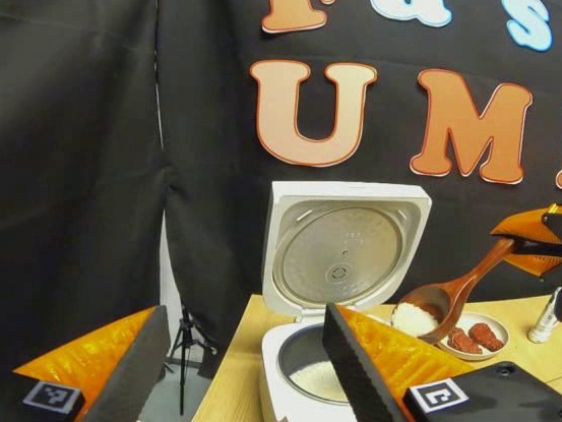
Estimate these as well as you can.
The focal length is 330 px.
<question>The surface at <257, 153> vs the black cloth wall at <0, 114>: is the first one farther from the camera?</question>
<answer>Yes</answer>
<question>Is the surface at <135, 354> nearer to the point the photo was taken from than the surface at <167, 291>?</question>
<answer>Yes</answer>
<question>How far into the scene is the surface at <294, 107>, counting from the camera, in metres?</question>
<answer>0.800m</answer>
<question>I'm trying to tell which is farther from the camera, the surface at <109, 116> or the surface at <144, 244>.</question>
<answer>The surface at <144, 244></answer>
